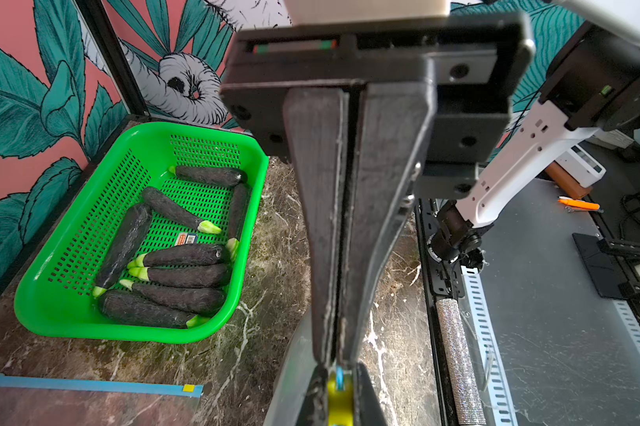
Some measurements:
Is the green basket at (x=54, y=303) too big across to fit between gripper fingers set to 10 cm?
Answer:
Yes
With the dark eggplant at (x=138, y=218) as the fixed target, is the green basket at (x=54, y=303) moved down or up in the image?
Answer:
up
